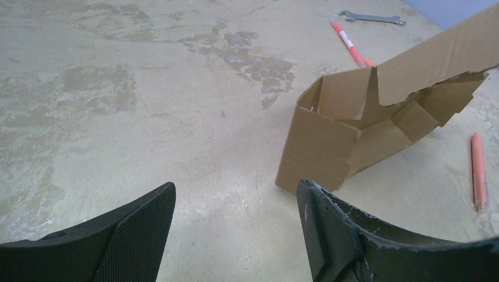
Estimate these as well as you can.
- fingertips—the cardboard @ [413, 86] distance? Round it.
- I estimate 0.12 m.
